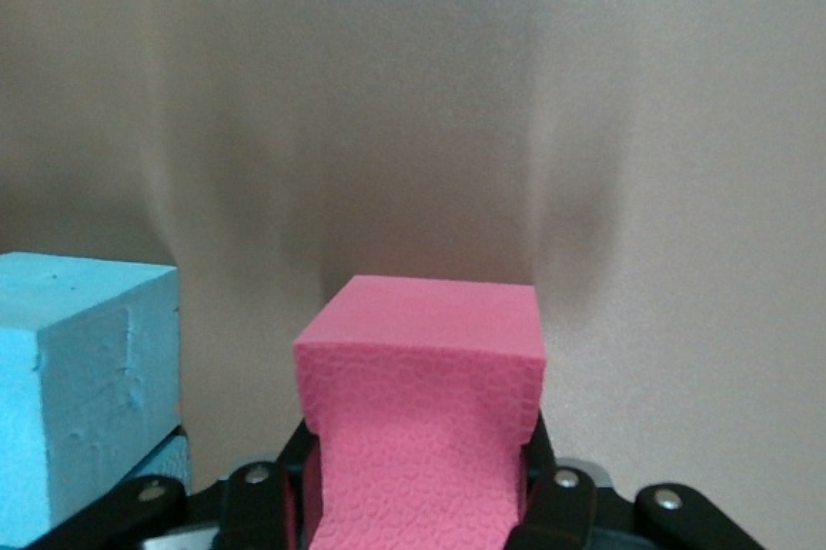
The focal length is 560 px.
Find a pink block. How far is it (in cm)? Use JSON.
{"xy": [420, 369], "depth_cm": 12.4}
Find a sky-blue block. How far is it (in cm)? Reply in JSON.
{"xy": [90, 372], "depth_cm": 14.7}
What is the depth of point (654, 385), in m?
0.185
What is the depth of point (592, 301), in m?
0.181
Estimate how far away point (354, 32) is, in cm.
16.9
